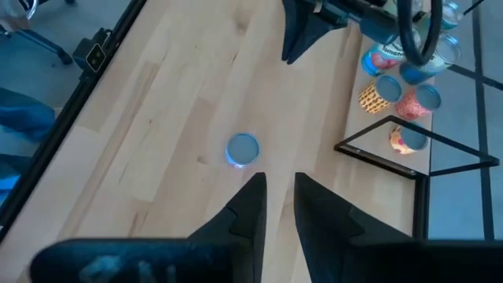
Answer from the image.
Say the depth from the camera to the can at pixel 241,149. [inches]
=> 20 in from the camera.
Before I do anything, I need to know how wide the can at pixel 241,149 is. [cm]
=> Best guess: 7 cm.
